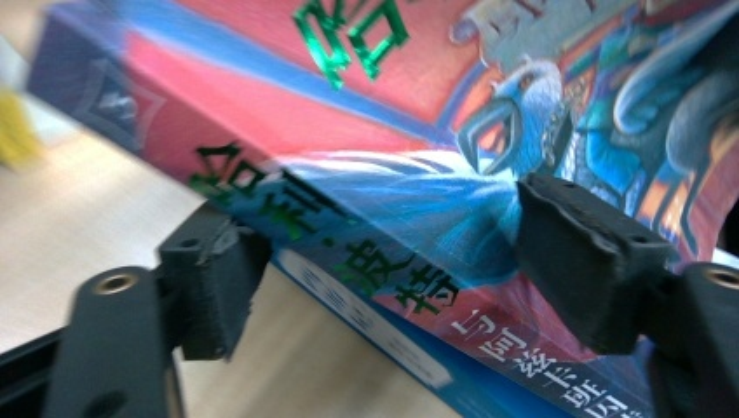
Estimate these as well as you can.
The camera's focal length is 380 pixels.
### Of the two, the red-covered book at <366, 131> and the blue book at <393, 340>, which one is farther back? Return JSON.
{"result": "blue book"}

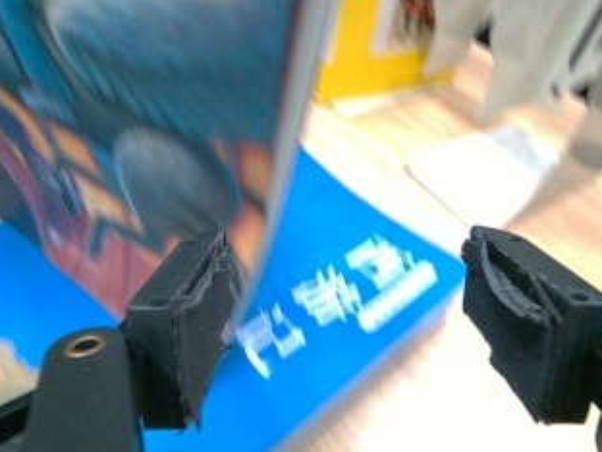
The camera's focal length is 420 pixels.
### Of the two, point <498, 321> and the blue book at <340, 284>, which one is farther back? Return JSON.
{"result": "blue book at <340, 284>"}

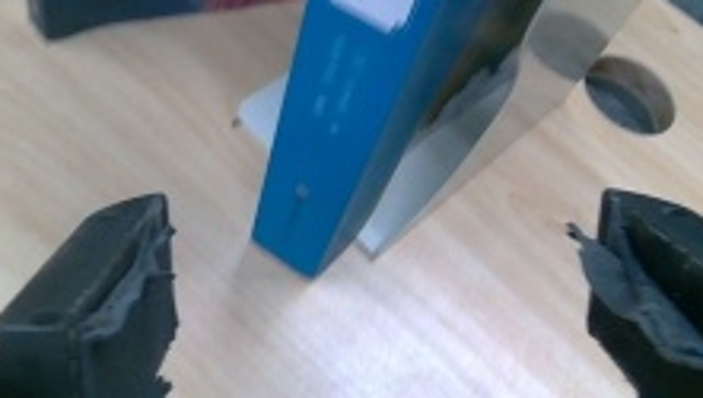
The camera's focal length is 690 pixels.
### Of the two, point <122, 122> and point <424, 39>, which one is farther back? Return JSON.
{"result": "point <122, 122>"}

